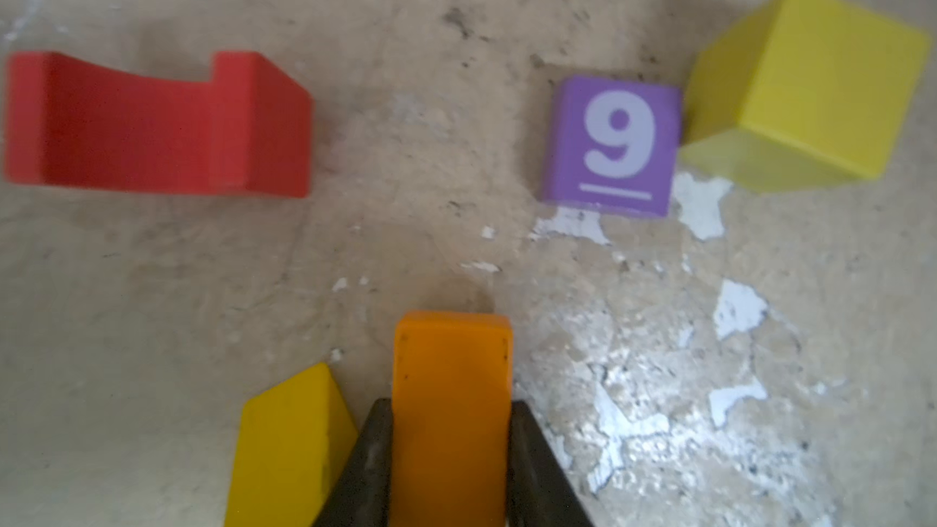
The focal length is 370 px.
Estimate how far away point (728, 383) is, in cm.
10.0
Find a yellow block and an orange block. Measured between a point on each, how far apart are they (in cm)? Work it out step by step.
Yellow block: pixel (800, 88), depth ≈ 7.3 cm
Orange block: pixel (453, 350), depth ≈ 8.6 cm
Difference across the image ≈ 8.8 cm
Depth difference = 8.6 - 7.3 = 1.3 cm
Straight-line distance = √(difference across the image² + depth difference²) = √(8.8² + 1.3²) = 8.9 cm
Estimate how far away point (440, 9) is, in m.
0.11
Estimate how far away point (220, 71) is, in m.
0.08
